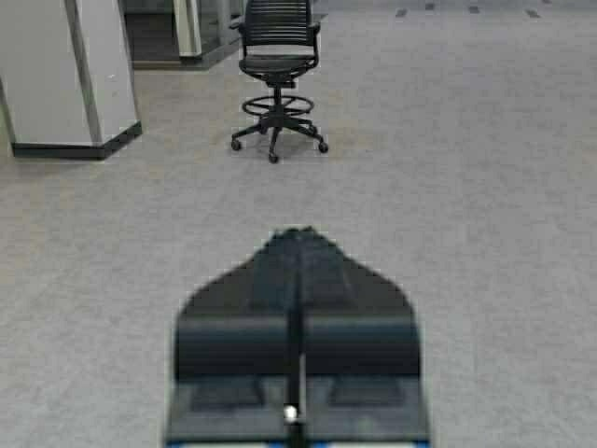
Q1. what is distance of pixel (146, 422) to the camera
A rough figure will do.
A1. 171 cm

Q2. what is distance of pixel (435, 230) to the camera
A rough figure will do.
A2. 271 cm

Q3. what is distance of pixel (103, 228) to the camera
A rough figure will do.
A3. 281 cm

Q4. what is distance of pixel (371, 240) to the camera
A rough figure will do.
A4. 264 cm

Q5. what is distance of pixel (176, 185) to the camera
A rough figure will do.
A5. 325 cm

